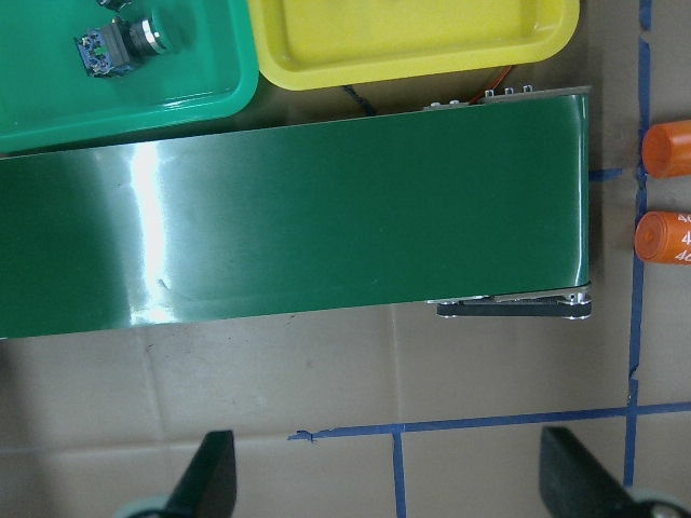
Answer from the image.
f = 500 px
the orange cylinder near (667, 140) left/right from fingers (millimetres): 254 to the right
axial distance tip to the orange cylinder near (667, 140) (millimetres): 266
